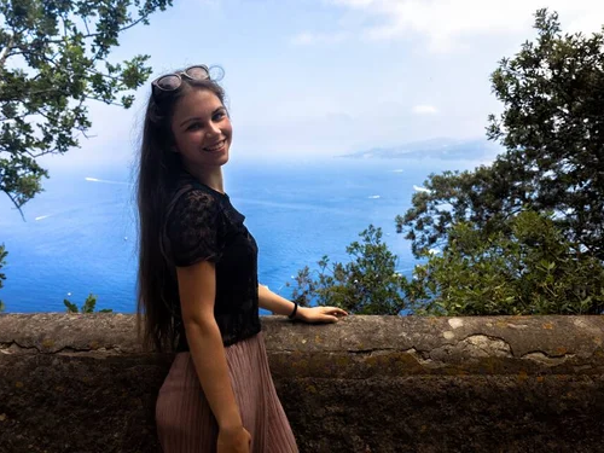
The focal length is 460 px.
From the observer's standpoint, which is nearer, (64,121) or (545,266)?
(545,266)

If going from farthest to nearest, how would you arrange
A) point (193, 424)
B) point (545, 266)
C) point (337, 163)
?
point (337, 163) > point (545, 266) > point (193, 424)

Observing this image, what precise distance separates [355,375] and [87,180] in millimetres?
26203

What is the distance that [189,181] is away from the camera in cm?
122

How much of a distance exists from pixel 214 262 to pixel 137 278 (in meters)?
0.34

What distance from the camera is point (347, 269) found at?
3.89 m

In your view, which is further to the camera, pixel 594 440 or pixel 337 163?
pixel 337 163

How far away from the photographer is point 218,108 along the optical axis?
4.09 feet

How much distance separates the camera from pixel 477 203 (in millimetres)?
6001

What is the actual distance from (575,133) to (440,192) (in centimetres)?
273

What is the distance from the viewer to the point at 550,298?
2.16m

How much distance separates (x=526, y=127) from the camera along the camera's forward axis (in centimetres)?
432

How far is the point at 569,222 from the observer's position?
4.06 meters

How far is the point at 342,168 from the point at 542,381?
117ft

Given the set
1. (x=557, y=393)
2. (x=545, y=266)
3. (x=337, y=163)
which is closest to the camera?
(x=557, y=393)

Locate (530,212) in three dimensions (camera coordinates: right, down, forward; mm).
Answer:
(1300, -82, 2592)

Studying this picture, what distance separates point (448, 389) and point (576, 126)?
3458 mm

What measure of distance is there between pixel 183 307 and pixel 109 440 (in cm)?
72

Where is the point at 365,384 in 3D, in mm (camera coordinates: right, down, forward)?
(204, 509, 1479)

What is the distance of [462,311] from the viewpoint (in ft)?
7.28

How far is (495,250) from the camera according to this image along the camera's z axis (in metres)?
2.58

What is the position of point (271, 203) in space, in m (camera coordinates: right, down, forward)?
(-1.40, -1.05, 21.08)

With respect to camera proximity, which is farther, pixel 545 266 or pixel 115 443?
pixel 545 266
